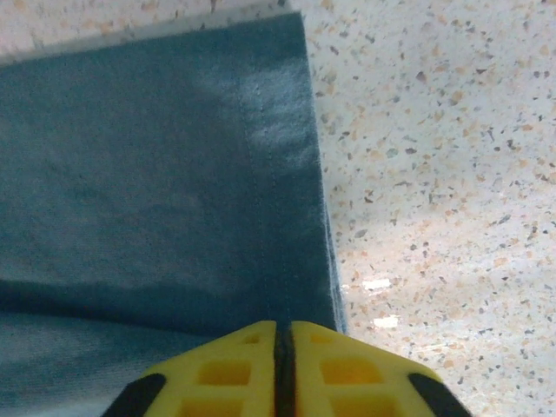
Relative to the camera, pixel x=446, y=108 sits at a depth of 0.115 meters.
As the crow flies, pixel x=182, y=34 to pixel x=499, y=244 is 0.135 meters.
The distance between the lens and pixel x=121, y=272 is 0.126 meters.
